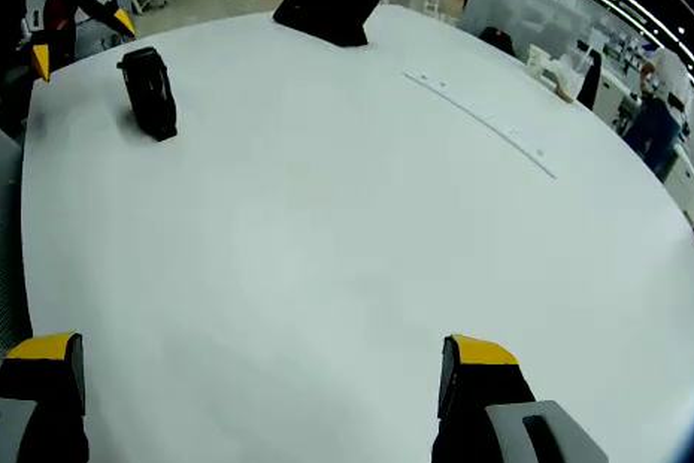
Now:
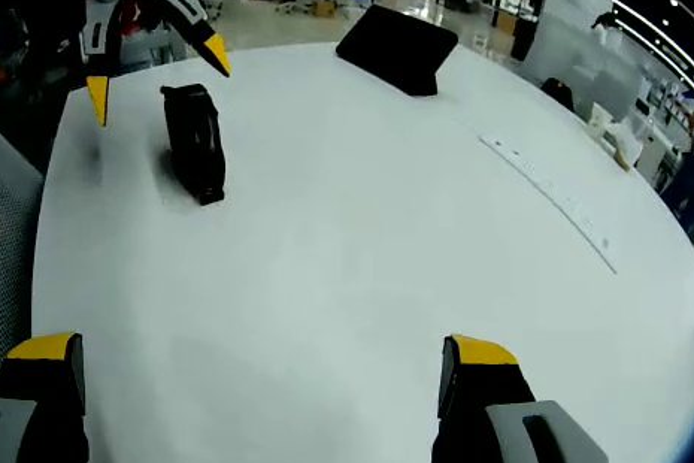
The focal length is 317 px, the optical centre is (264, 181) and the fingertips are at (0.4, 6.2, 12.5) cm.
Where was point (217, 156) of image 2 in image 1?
[169, 103]
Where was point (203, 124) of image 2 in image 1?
[156, 77]
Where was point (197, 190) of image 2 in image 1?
[154, 130]
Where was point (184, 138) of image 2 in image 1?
[140, 90]
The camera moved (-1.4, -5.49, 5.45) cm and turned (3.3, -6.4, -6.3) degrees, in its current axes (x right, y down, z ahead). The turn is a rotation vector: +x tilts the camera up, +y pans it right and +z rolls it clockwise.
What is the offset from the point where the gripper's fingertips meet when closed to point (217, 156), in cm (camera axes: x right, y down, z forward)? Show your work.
Match in image 1: (169, 103)
Lens distortion: too large to triangulate
Depth ≈ 29.3 cm
Right of the camera = (x − centre x) × depth / focal length = (217 − 264) × 29.3 / 317 = -4.3 cm
Down from the camera = (y − centre y) × depth / focal length = (156 − 181) × 29.3 / 317 = -2.3 cm
Offset = (right, down, depth) − fingertips = (-4.3, -2.3, 29.3) − (0.4, 6.2, 12.5) = (-4.7, -8.5, 16.8) cm
Between the fingers? no
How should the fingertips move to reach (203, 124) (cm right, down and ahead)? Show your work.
Match in image 1: (156, 77)
Lens distortion: too large to triangulate
Depth ≈ 28.9 cm
Right of the camera ≈ -5.7 cm
Down from the camera ≈ -5.4 cm
Offset = (right, down, depth) − fingertips = (-5.7, -5.4, 28.9) − (0.4, 6.2, 12.5) = (-6.1, -11.6, 16.4) cm
Between the fingers? no
